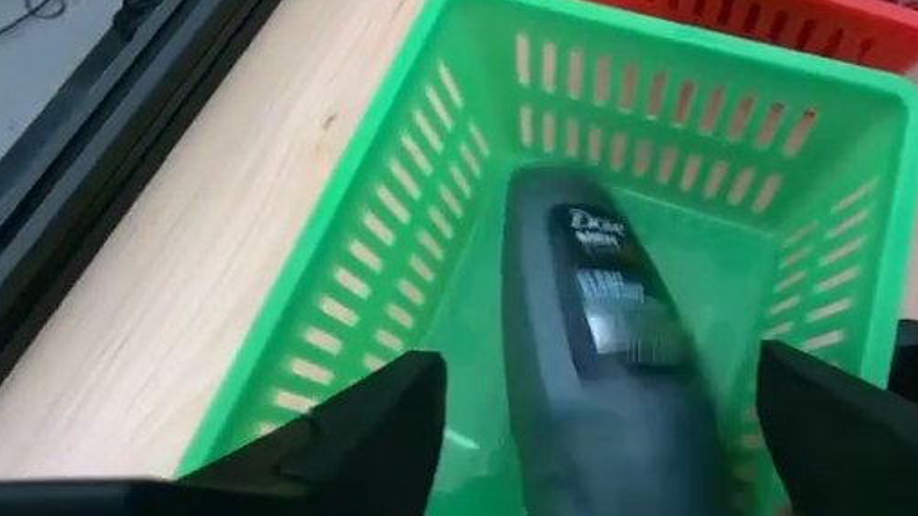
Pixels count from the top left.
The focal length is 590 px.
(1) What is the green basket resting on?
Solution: A light wooden surface
(2) Would moving the gripper 0.04 m in its pointing direction leave it still before the dark grey oval bottle at column 586, row 280? Return a boolean.
Solution: false
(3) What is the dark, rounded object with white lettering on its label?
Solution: It is a Dove Men bottle.
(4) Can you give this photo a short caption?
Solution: Gripper over a bottle in a green basket
